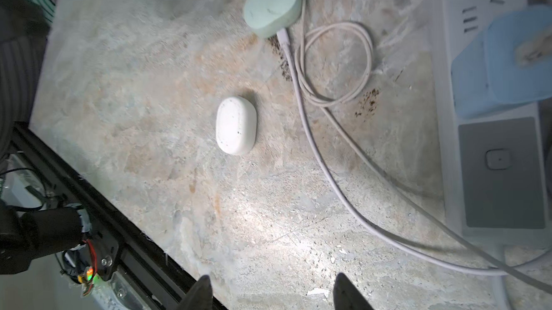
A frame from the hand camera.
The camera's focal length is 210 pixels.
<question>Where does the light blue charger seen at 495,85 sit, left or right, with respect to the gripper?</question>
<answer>right</answer>
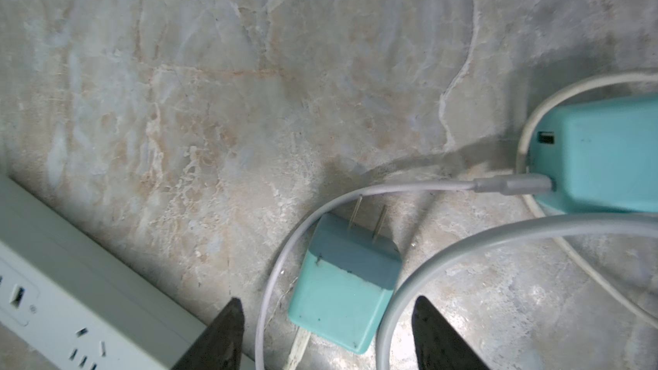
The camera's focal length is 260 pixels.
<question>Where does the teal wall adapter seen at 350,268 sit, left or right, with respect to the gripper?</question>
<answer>right</answer>
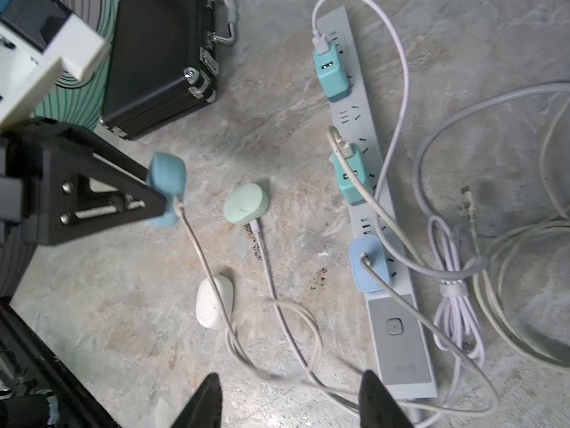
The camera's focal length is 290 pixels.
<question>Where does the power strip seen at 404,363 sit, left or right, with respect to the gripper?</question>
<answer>right</answer>
